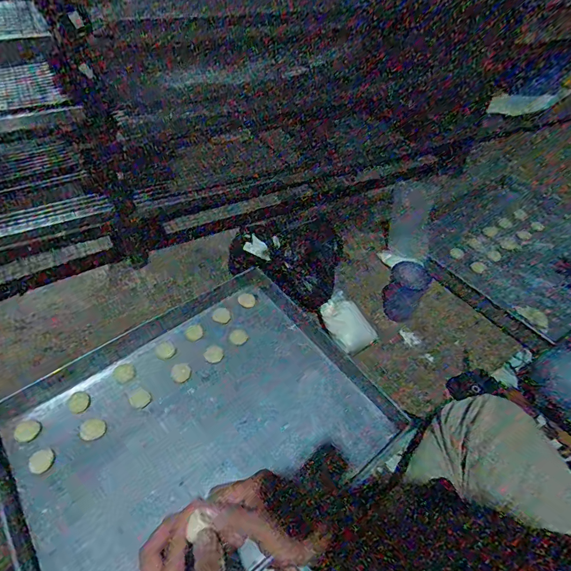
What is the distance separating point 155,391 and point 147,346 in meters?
0.085

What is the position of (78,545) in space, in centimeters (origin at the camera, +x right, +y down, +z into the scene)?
(-27.1, 33.9, 51.7)

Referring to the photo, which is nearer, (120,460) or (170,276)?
(120,460)

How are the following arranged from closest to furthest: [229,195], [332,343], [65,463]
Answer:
[65,463] < [332,343] < [229,195]

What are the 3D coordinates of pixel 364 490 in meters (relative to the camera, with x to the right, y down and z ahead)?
(0.108, 0.280, 0.539)

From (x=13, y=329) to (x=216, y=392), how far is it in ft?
1.313

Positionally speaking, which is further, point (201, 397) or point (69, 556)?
point (201, 397)

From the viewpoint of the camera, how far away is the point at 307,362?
2.265ft

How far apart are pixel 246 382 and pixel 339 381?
0.529ft

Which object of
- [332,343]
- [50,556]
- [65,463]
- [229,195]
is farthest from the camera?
[229,195]

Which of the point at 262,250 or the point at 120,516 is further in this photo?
the point at 262,250

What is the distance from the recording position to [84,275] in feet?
2.590

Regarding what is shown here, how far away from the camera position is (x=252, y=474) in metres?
0.603

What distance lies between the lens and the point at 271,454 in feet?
2.013

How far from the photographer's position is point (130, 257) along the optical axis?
817 mm

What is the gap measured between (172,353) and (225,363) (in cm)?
9.6

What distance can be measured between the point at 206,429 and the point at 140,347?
0.190 m

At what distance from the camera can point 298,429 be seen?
629 millimetres

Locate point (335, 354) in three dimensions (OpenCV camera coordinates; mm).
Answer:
(86, 120, 689)

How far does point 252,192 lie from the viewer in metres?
0.775

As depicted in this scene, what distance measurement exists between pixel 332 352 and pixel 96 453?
15.87 inches

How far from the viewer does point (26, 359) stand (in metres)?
0.724

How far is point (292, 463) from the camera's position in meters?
0.601
